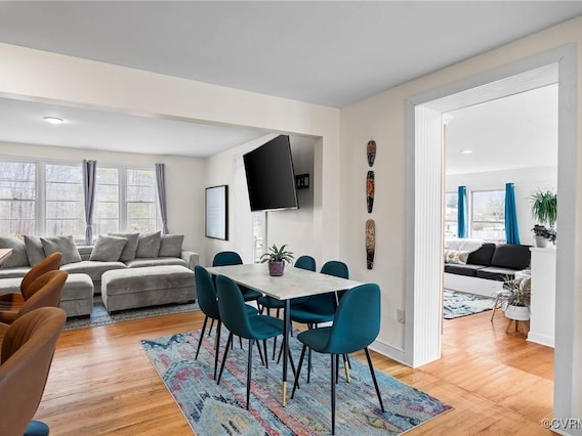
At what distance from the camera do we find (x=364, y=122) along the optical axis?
3.52 meters

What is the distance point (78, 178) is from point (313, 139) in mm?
4634

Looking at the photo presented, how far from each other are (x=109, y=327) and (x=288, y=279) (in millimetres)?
2523

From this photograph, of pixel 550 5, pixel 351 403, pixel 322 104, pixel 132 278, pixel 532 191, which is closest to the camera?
pixel 550 5

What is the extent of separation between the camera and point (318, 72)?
2.84 m

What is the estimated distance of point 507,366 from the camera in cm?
308

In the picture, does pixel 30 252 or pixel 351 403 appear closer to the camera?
pixel 351 403

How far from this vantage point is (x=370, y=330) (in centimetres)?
218

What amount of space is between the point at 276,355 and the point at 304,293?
4.02 ft

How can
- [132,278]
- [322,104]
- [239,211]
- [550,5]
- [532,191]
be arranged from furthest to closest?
[532,191] → [239,211] → [132,278] → [322,104] → [550,5]

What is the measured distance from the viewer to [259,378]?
8.97 feet

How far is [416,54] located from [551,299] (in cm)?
290

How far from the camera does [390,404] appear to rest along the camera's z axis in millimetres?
2396

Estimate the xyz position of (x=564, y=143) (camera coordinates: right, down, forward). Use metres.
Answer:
(1.63, -0.44, 2.13)

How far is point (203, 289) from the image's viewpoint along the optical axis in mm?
2753

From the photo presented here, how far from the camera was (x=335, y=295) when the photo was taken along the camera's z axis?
2672 mm

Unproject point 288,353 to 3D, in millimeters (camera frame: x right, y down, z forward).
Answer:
(-21, 998, 2536)

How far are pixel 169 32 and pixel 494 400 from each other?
11.0 feet

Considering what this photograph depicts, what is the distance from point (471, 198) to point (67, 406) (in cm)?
900

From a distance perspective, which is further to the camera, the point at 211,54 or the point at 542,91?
the point at 542,91

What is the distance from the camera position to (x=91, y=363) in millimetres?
2938

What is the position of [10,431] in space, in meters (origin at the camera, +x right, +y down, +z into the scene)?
(-0.75, 0.57, 0.90)
